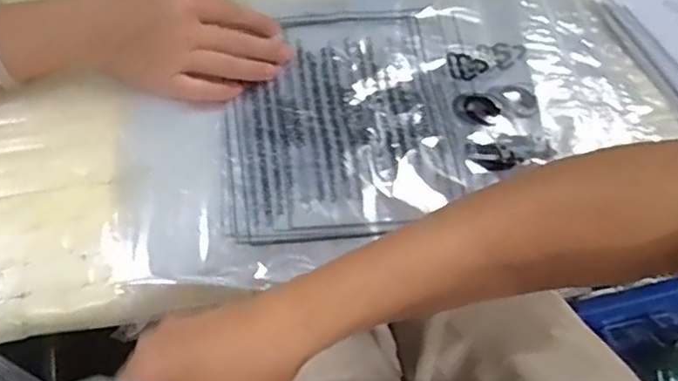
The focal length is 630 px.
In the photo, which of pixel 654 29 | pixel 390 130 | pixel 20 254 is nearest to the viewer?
pixel 20 254

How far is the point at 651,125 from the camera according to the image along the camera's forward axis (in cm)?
49.8

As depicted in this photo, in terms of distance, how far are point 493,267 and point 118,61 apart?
0.282m

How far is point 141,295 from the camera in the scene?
0.395 meters

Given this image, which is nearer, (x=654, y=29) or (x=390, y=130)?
(x=390, y=130)

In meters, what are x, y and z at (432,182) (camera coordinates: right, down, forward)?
(0.063, -0.006, 0.451)

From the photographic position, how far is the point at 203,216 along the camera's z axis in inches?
16.29

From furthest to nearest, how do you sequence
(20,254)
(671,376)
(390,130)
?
(671,376) > (390,130) > (20,254)

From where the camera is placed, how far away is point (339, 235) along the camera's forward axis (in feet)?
1.402

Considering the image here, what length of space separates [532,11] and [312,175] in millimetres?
231

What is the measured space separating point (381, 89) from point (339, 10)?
0.081m

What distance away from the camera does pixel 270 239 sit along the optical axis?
418 millimetres

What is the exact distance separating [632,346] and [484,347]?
477 millimetres

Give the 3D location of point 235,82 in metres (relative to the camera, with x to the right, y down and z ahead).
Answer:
(-0.076, -0.079, 0.451)

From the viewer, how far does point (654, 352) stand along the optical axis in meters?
0.901

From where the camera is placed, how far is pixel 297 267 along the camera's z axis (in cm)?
41.8

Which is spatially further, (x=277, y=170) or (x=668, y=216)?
(x=277, y=170)

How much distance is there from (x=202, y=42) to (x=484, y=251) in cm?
23.9

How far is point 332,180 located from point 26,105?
0.227 m

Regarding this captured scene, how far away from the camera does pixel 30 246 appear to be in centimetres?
38.9

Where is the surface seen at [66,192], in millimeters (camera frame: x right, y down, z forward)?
(-186, 2, 407)

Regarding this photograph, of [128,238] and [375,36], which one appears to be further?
[375,36]

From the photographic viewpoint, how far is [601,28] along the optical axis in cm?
53.2
